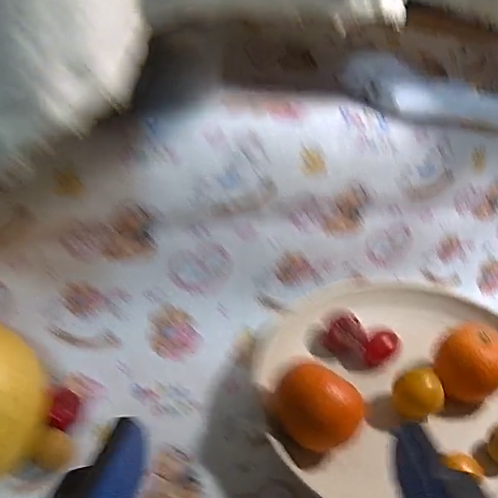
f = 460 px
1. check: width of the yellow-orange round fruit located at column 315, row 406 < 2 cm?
No.
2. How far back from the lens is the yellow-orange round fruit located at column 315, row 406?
Approximately 20.6 cm.
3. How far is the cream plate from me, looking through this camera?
Approximately 21.6 cm.
